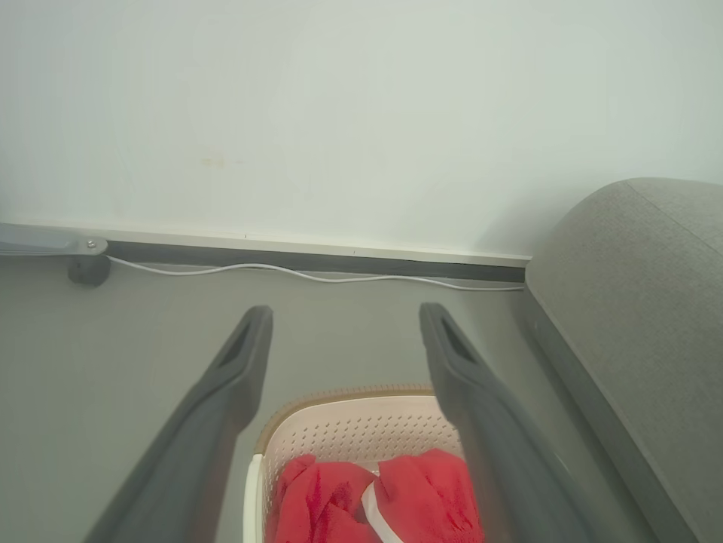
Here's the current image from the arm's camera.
[request] Is it the case that point column 265, row 279 is closer to the camera than the basket at column 352, row 431? Answer yes or no.
[reply] no
[request] Under 0.3 meters from the camera, point column 182, row 283? Answer yes or no.
[reply] no
[request] Please tell me the depth of point column 453, row 198 as seen from the camera.
[reply] about 0.706 meters
